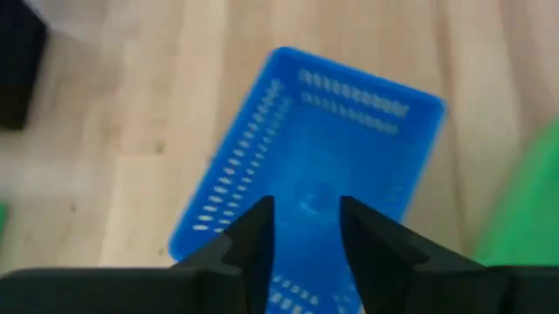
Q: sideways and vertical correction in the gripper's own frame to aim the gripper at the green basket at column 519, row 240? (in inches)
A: 5.8in right, 2.3in down
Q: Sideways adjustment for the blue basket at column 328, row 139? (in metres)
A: 0.027m right
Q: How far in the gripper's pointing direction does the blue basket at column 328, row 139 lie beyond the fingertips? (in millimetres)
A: ~121mm
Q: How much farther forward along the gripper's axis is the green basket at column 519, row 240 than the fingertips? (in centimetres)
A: ~6.0cm
